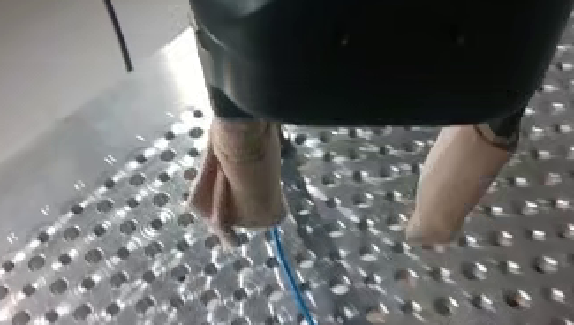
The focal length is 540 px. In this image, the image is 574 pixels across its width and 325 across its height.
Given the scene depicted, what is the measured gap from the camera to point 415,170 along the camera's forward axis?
25.8 centimetres

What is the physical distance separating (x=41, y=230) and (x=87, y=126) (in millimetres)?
67

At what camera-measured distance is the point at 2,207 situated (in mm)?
286

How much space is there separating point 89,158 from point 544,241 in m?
0.231

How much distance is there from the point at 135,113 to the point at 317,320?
163 millimetres

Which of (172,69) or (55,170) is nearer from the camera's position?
(55,170)

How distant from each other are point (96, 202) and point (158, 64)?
10.0 centimetres

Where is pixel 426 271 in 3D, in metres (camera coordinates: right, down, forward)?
(0.059, 0.046, 0.224)

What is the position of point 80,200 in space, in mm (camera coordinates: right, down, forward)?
(-104, 19, 280)

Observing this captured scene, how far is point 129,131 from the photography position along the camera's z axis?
304mm

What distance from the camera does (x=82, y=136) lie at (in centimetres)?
30.8

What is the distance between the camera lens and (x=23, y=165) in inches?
11.91

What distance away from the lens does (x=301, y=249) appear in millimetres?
241

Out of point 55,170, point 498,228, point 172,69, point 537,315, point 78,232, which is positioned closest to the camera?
point 537,315

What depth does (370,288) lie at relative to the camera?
0.224m

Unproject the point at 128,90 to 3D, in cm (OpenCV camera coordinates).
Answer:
(-9.3, -4.2, 32.5)

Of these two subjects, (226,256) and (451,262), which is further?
(226,256)

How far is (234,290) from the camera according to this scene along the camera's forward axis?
0.235 metres

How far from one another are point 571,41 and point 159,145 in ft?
0.757

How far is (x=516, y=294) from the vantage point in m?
0.211

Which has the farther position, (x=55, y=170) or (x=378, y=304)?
(x=55, y=170)

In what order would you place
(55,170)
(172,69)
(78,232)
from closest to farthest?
(78,232)
(55,170)
(172,69)

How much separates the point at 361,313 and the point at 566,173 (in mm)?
115
